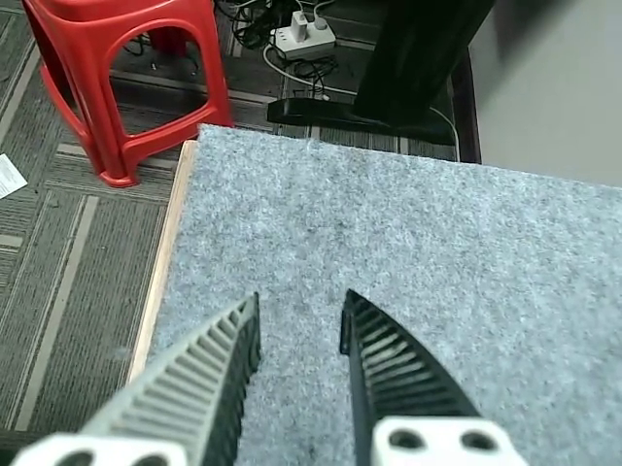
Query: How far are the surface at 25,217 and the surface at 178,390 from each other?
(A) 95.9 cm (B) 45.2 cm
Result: (A)
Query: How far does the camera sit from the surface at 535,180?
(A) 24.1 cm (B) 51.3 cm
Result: (A)
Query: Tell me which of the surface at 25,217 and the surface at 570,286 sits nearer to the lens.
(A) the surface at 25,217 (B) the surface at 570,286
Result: (B)
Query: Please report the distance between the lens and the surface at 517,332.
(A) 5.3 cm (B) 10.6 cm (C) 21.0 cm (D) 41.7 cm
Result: (C)
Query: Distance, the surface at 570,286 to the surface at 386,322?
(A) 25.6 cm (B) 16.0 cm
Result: (B)
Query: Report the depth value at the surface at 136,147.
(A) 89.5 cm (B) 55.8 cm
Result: (A)
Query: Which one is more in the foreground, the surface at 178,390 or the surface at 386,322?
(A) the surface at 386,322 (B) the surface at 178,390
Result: (B)
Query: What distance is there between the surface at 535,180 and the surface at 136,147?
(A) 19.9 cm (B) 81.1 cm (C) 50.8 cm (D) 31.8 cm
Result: (B)
